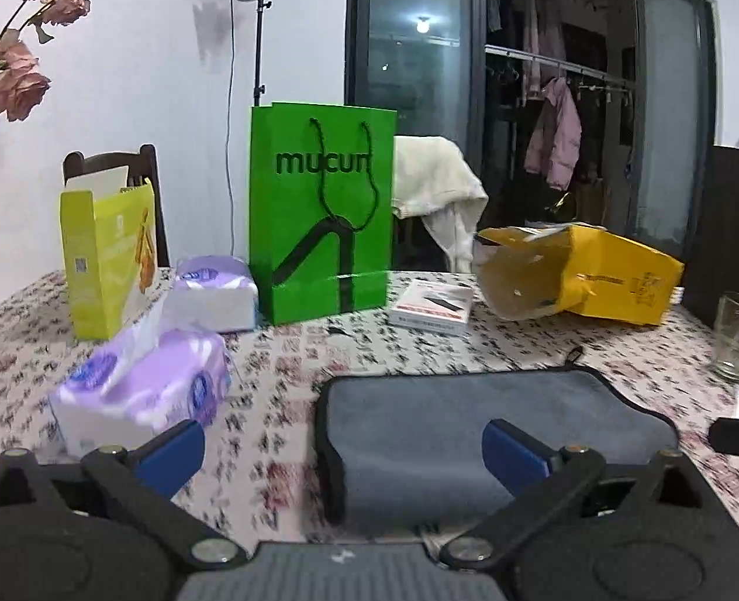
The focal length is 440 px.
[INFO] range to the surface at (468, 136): 207.8 cm.
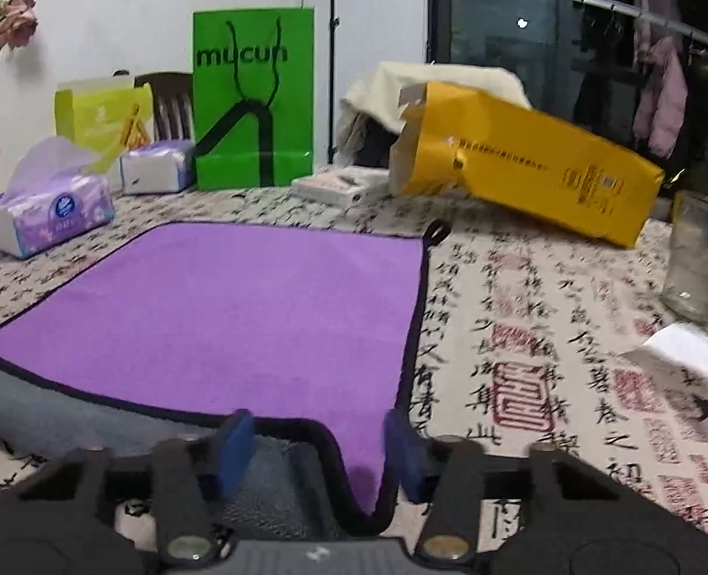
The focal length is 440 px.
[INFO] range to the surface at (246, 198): 57.4 cm.
